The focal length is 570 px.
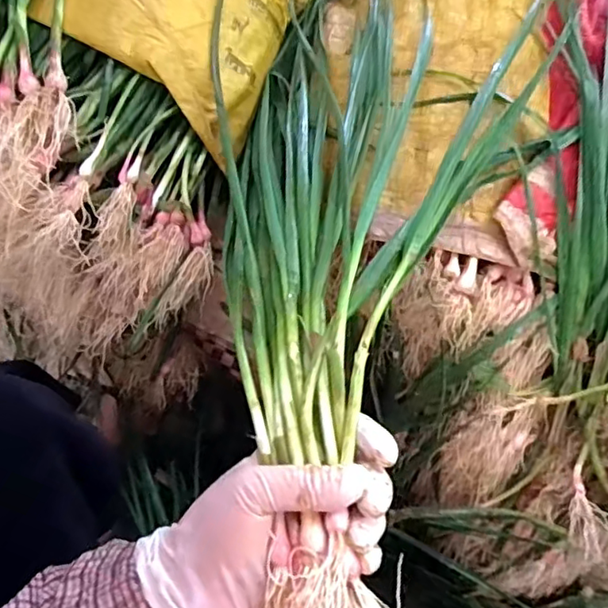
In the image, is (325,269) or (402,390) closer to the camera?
(325,269)

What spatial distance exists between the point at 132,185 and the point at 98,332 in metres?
0.138

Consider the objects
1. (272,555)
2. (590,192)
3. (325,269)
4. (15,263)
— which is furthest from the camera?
(590,192)

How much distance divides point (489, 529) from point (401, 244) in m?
0.302

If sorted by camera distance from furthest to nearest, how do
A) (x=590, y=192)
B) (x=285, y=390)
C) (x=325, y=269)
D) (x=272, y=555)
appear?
1. (x=590, y=192)
2. (x=325, y=269)
3. (x=285, y=390)
4. (x=272, y=555)

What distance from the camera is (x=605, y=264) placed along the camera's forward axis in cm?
50.8

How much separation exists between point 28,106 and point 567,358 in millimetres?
489

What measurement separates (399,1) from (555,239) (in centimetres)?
29.3

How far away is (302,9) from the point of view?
597 millimetres

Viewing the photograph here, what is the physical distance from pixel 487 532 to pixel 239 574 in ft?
1.069

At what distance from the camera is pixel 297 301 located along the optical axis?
14.68 inches

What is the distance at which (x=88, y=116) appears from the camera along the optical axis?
0.454 m

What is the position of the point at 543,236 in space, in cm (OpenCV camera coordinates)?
(19.6, -5.7, 49.9)

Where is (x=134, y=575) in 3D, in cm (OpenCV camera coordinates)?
(-9.1, 14.3, 30.2)

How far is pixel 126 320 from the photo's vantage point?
0.509m

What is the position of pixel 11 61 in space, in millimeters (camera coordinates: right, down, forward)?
(-255, -211, 456)

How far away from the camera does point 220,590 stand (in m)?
0.296

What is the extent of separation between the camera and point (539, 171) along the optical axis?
501 mm

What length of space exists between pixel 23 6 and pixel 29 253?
0.733ft

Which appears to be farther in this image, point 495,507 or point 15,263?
point 495,507

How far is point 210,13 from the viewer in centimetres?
50.0

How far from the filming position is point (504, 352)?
50.7 cm

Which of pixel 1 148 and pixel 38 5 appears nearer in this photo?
pixel 1 148
